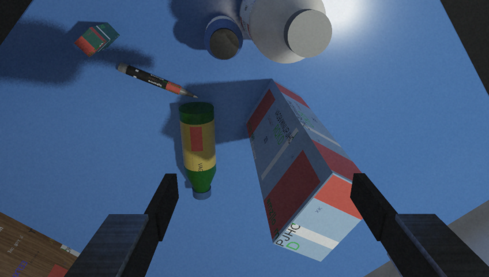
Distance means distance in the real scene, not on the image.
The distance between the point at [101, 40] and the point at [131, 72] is 2.7 in.
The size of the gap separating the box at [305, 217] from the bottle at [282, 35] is 2.1 in.
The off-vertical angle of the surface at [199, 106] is 0°.
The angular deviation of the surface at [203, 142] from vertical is 68°.
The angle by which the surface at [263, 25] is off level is 64°.
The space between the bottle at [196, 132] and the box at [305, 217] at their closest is 1.8 in.
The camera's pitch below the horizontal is 62°.
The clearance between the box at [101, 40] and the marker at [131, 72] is 0.9 in.
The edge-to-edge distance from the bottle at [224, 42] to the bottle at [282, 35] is 0.2 in.
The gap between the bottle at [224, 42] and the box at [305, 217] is 2.8 in.
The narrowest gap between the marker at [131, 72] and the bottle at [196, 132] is 0.3 in.
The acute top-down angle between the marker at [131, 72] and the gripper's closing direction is 25°.
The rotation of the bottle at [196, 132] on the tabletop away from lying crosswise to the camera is 89°.
